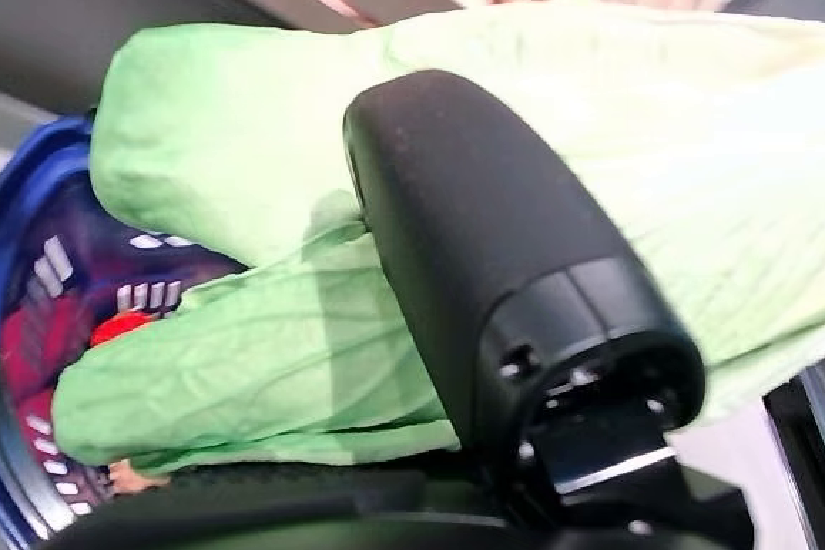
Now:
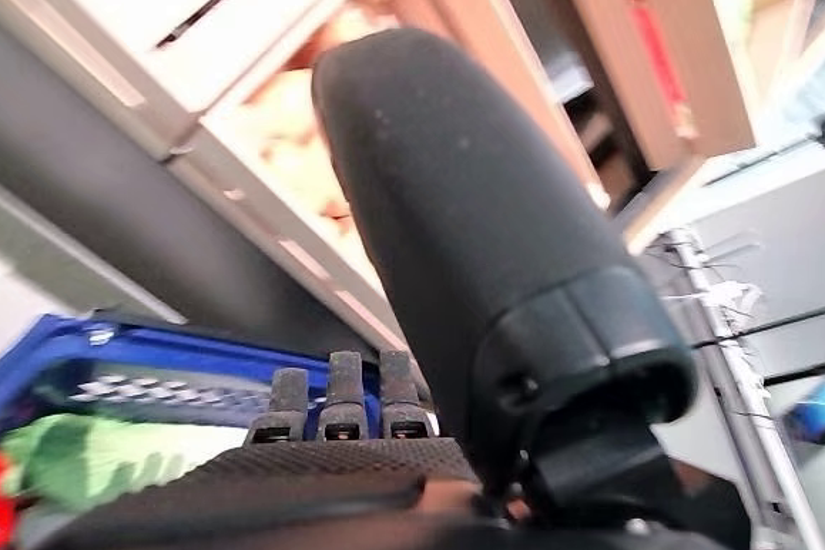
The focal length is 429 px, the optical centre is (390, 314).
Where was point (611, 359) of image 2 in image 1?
on the gripper
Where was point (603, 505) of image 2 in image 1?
on the gripper
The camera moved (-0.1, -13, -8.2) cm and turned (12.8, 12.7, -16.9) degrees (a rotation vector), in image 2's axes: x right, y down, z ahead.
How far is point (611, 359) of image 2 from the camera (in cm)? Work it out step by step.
In image 1: it moves with the camera, so can't triangulate
Depth by eye ~ 5.3 cm
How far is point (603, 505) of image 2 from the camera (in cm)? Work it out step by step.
In image 1: it moves with the camera, so can't triangulate
Depth by eye ~ 5.7 cm
